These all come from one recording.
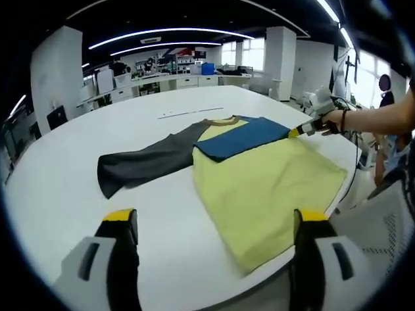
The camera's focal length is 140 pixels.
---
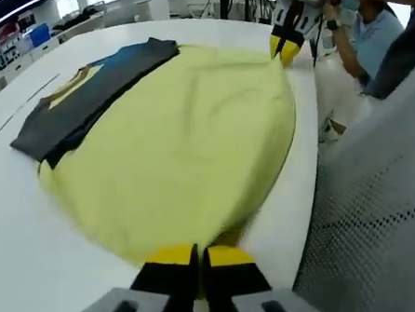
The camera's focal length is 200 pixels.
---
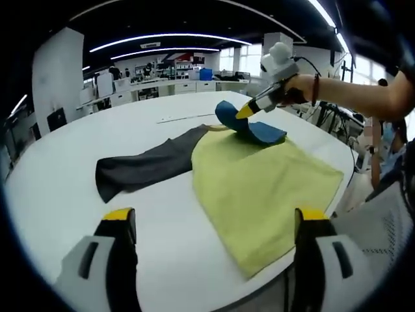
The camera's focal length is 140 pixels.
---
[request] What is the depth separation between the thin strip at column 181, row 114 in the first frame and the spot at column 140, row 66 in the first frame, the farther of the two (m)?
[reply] 4.199 m
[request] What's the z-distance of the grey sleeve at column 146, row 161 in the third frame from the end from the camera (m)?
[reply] 0.294 m
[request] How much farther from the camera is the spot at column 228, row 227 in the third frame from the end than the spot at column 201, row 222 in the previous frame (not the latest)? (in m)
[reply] 0.053 m
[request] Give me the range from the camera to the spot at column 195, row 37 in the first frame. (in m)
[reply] 4.819 m
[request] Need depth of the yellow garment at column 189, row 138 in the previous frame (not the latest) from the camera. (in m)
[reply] 0.183 m
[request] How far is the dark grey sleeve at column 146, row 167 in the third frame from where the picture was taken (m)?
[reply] 0.285 m
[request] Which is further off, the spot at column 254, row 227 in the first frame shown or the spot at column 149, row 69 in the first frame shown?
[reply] the spot at column 149, row 69 in the first frame shown
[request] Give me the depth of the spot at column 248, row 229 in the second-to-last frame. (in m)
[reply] 0.127 m
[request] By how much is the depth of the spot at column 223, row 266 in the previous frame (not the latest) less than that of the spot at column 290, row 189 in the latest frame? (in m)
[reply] 0.150 m
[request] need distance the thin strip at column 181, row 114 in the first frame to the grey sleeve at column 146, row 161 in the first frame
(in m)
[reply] 0.312 m
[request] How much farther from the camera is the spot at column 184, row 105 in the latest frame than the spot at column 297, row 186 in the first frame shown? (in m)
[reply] 0.504 m
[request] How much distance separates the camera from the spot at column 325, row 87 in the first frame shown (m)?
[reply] 0.241 m
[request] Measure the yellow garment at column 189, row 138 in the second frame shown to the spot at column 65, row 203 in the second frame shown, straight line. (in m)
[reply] 0.132 m
